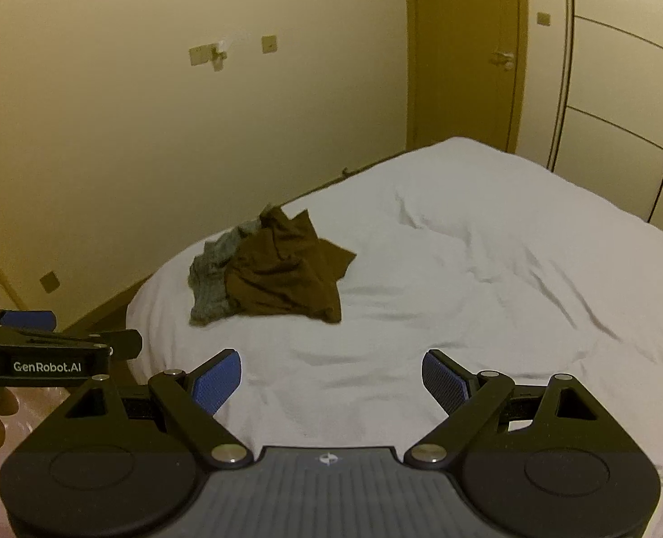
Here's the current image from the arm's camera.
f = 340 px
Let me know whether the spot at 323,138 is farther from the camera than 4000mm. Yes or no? no
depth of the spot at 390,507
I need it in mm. 42
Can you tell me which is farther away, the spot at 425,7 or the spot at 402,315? spot at 425,7
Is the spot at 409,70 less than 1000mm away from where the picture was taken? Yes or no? no
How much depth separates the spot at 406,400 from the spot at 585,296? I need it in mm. 127
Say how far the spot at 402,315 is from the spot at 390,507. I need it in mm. 597
